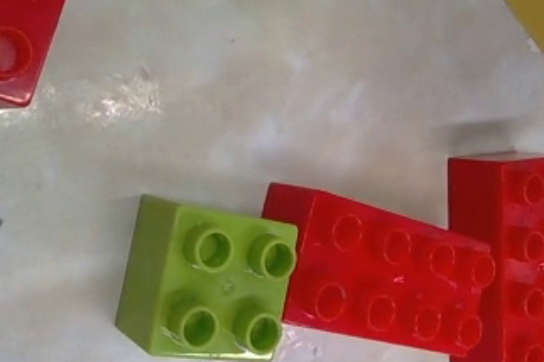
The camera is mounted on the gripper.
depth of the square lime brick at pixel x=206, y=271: 13.5 centimetres
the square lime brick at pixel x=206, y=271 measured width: 3.5 centimetres
